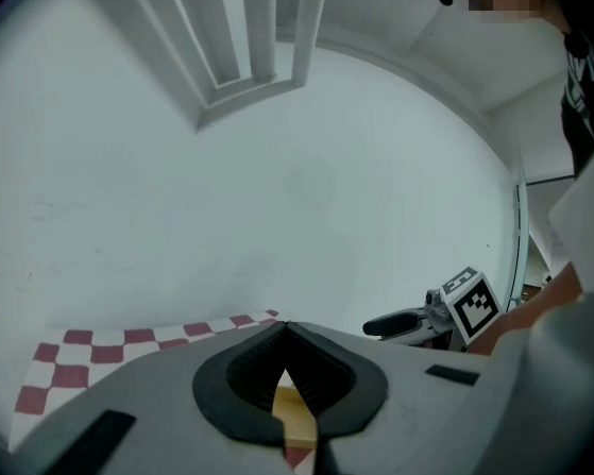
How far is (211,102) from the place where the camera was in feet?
2.33

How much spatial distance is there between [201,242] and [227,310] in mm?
362

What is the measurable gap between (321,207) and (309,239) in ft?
0.54

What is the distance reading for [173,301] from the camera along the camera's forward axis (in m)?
0.67

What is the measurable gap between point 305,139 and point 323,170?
192 mm

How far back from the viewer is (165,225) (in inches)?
26.07

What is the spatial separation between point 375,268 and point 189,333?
855 mm

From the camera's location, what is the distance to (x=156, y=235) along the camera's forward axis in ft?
1.90

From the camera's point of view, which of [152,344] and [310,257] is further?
[310,257]

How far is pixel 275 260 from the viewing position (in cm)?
73.8

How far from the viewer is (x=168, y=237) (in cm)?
67.0

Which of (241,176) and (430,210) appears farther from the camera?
(430,210)

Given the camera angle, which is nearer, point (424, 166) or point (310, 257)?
point (310, 257)

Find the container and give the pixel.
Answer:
(293,410)

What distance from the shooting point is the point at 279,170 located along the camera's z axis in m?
0.75

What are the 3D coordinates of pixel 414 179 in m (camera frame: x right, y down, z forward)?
(0.713, -0.354, 0.832)

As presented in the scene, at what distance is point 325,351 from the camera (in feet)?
0.23

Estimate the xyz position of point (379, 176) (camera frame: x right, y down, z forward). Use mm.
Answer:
(452, -330, 803)
